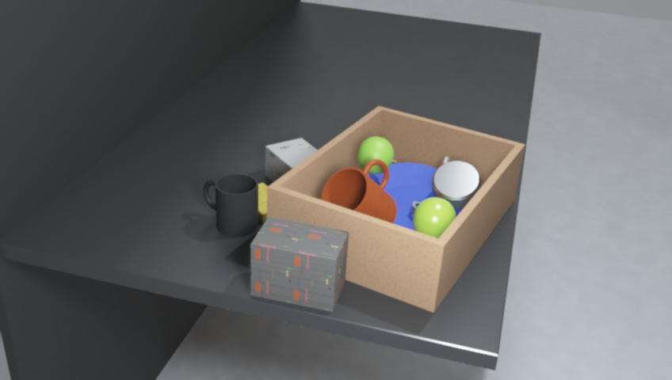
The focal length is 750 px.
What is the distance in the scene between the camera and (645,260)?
255.3 centimetres

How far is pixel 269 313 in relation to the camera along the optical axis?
1.122 metres

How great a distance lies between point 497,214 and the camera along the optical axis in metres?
1.324

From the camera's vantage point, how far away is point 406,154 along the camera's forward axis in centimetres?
148.5

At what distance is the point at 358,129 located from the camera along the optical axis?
1.396m

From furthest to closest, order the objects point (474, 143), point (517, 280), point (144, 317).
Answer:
point (517, 280) > point (144, 317) > point (474, 143)

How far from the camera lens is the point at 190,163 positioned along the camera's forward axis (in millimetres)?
1486

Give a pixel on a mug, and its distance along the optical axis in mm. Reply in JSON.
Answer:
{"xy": [353, 191], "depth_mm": 1264}

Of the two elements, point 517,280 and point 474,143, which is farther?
point 517,280

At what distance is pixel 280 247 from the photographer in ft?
3.532

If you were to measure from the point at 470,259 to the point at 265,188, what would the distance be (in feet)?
1.293

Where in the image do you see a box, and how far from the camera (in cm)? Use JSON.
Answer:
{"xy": [299, 264], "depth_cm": 107.7}

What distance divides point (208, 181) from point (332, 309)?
1.114 feet

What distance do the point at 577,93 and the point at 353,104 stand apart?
7.984 feet

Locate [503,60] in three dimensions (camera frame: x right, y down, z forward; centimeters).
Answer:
(47.9, -37.0, 212.9)

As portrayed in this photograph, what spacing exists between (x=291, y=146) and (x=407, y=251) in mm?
427

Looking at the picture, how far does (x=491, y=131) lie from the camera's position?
1.701 metres

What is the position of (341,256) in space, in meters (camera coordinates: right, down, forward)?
(0.008, 0.098, 1.094)

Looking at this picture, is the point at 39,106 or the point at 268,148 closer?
the point at 39,106
